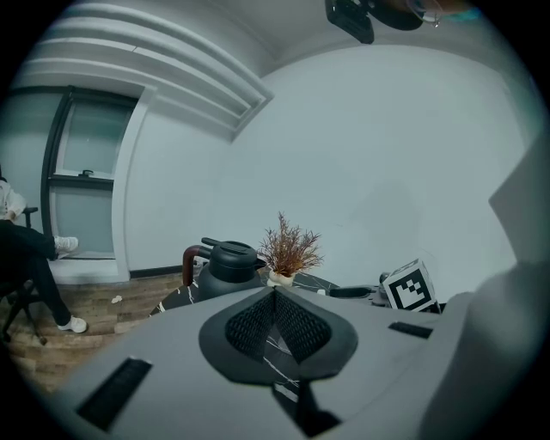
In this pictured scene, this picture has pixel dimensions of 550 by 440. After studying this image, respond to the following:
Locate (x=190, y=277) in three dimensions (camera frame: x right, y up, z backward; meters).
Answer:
(-0.197, -0.132, -0.259)

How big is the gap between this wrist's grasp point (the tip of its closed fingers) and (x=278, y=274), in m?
0.36

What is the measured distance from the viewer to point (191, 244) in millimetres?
1326

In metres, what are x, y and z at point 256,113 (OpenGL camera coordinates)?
(-0.181, 1.076, -1.080)

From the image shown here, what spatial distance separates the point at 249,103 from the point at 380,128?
1.23m

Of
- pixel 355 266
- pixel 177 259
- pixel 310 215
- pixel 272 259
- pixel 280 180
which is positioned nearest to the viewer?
pixel 272 259

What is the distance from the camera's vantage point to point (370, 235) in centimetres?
52.4

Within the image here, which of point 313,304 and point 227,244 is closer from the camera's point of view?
point 313,304

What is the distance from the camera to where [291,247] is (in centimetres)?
40.0

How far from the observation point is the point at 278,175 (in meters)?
0.88

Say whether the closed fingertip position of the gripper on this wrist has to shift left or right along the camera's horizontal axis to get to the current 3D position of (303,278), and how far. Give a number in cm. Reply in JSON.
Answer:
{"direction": "right", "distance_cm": 13.9}

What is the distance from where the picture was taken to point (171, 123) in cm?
82.8

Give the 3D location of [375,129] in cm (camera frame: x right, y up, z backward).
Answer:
(52.8, 47.8, -49.0)

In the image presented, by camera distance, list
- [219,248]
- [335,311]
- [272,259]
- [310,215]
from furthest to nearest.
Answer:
[310,215] → [272,259] → [219,248] → [335,311]

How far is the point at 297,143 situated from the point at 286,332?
36.87 inches

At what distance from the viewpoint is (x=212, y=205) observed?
4.598 feet

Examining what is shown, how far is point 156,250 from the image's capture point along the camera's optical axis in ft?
3.46

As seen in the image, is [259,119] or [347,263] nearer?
[347,263]

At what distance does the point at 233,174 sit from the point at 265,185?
1.639 feet

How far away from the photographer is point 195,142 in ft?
3.46

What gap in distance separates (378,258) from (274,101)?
1.42 metres

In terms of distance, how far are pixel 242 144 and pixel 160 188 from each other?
899 mm

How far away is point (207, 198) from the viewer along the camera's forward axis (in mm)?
1330

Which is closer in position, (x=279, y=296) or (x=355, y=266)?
(x=279, y=296)

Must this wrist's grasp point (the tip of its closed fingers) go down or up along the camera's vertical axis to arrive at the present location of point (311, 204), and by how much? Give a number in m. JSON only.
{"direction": "up", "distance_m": 0.144}

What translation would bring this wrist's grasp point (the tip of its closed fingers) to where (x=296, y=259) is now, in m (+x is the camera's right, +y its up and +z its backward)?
(0.062, -0.074, -0.299)

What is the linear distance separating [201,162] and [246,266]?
1.36m
